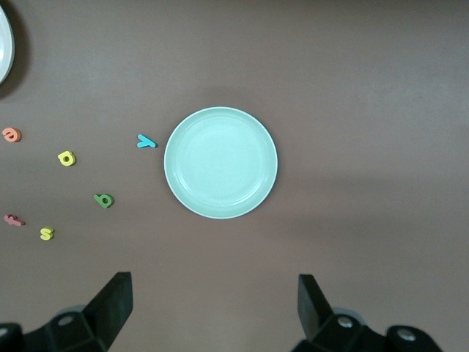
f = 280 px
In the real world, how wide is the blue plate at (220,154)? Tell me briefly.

To fit around the blue plate at (220,154), the fingers should spread 8 inches.

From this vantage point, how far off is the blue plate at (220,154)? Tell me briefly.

In camera coordinates, the blue plate at (220,154) has a depth of 20 inches.

